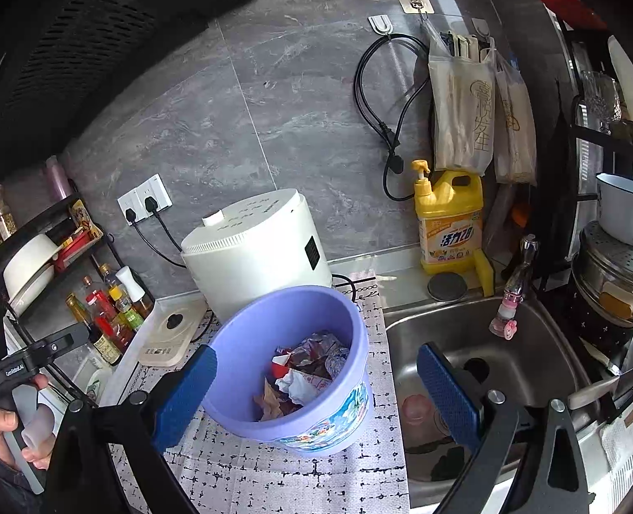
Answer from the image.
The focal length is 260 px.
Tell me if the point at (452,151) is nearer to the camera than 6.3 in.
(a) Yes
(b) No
(b) No

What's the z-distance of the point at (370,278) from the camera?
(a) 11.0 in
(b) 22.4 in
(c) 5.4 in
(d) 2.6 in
(b) 22.4 in

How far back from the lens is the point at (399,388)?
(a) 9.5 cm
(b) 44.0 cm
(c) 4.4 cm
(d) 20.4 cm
(b) 44.0 cm

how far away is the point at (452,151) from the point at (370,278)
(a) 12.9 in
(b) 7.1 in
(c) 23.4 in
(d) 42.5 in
(a) 12.9 in

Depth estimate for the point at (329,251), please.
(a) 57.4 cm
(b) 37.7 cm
(a) 57.4 cm

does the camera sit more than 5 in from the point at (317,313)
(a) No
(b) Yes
(b) Yes

